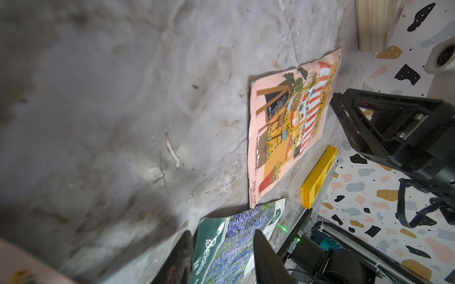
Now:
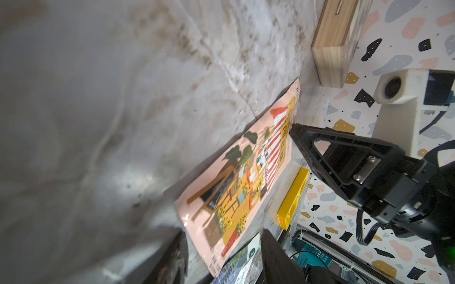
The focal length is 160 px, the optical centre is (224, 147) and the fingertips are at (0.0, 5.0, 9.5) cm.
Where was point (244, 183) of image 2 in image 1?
[288, 122]
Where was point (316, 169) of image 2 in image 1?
[356, 129]
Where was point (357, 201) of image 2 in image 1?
[398, 158]
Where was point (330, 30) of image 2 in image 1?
out of view
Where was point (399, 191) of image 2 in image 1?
[446, 143]
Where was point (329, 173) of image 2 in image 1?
[370, 130]
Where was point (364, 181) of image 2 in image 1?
[408, 137]
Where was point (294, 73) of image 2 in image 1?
[335, 18]
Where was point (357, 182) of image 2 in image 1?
[400, 139]
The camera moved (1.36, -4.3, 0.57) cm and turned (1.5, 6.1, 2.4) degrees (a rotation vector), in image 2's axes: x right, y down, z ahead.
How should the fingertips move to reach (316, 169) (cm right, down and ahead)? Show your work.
Match in image 1: (356, 129)
Lens distortion: small
Corrected for the turn = (356, 129) rotated by (-1.5, -6.1, -2.4) degrees = (329, 130)
Parallax in y = 130 - 169 = -39 px
Pixels from centre = 130 - 147 = -17 px
Depth = (focal length * move down - pixels from centre * move ahead) / parallax = (160 * (-4.3) - (-17) * 0.57) / (-39) = (-688 - (-9.69)) / (-39) = -678.31 / (-39) = 17.4 cm
Right of the camera ~ 10.1 cm
Down from the camera ~ 2.2 cm
Offset = (right, down, depth) - fingertips = (10.1, 2.2, 17.4) - (0.0, 5.0, 9.5) = (10.1, -2.8, 7.9) cm
Would the fingertips close on that exact spot? no
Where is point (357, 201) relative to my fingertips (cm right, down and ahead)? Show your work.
Match in image 1: (398, 158)
Lens distortion: small
Corrected for the turn = (398, 158) rotated by (-1.5, -6.1, -2.4) degrees = (365, 155)
Parallax in y = 155 - 201 = -46 px
Pixels from centre = 155 - 147 = 8 px
Depth = (focal length * move down - pixels from centre * move ahead) / parallax = (160 * (-4.3) - 8 * 0.57) / (-46) = (-688 - 4.56) / (-46) = -692.56 / (-46) = 15.1 cm
Right of the camera ~ 12.6 cm
Down from the camera ~ 4.7 cm
Offset = (right, down, depth) - fingertips = (12.6, 4.7, 15.1) - (0.0, 5.0, 9.5) = (12.6, -0.3, 5.6) cm
Would the fingertips close on that exact spot? no
